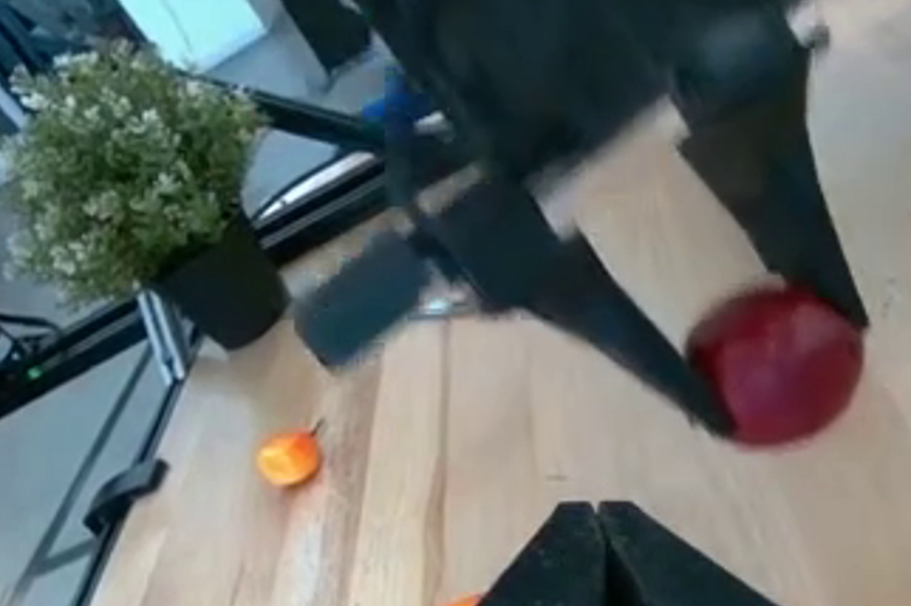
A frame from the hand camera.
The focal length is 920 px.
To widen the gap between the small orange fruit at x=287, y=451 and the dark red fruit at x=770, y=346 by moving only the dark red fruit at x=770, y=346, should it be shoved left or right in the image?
Right
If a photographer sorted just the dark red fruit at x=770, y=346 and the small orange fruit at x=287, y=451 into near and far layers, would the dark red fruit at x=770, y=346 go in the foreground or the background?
The foreground
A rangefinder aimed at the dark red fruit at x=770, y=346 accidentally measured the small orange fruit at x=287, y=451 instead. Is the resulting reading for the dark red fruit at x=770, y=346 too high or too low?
Too high
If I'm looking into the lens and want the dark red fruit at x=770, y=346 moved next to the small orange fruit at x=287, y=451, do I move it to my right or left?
Right
